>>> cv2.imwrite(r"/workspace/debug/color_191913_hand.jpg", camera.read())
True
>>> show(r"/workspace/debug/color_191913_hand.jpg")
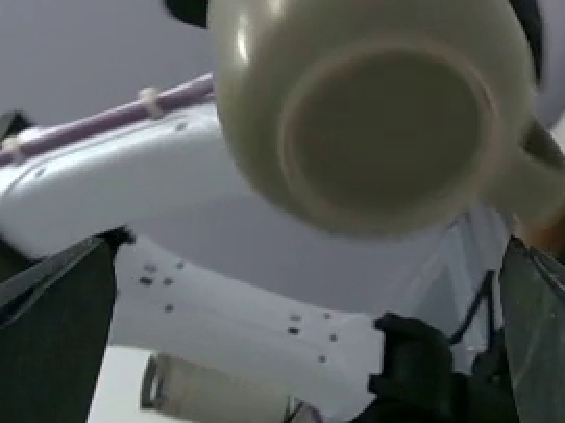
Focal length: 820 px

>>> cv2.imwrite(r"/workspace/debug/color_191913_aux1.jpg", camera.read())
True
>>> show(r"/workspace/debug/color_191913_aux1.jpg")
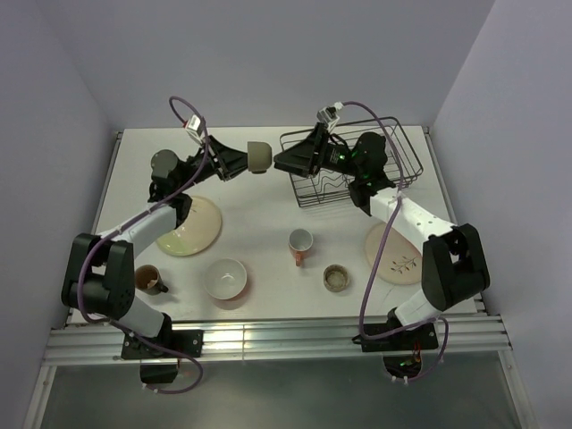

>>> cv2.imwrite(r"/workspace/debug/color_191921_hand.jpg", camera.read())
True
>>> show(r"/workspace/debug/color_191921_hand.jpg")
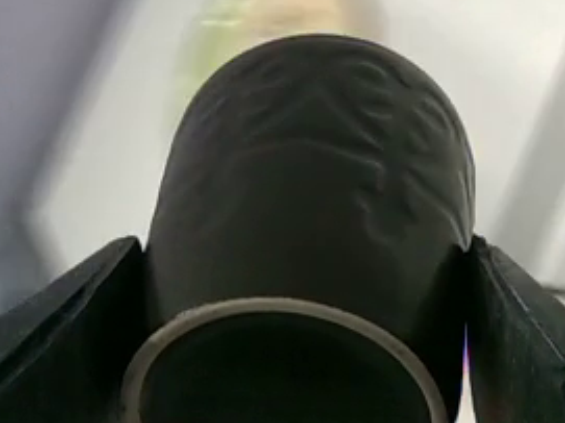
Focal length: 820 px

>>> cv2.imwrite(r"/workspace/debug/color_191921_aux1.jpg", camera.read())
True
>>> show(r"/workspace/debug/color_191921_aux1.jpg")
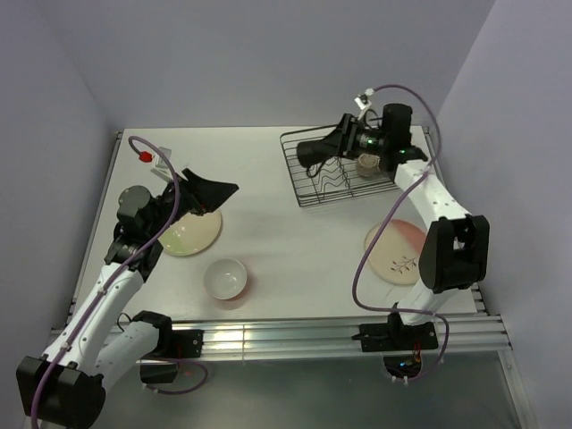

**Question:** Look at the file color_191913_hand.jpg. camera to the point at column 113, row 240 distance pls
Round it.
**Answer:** 53 centimeters

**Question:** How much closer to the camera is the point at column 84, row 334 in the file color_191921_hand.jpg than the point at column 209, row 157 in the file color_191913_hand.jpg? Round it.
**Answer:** 29 centimeters

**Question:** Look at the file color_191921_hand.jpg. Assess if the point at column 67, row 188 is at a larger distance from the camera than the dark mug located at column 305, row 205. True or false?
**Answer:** True

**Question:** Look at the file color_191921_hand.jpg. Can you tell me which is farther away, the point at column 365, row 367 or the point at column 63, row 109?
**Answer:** The point at column 63, row 109

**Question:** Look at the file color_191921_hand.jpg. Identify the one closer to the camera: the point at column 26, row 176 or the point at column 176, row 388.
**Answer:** The point at column 176, row 388

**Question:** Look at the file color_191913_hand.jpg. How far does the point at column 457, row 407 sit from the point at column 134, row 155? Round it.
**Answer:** 32 centimeters

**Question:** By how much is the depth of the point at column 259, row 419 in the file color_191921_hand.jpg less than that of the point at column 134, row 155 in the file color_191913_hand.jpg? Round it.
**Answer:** 29 centimeters

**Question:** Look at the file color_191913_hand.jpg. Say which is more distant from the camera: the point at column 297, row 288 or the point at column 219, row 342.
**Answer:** The point at column 297, row 288

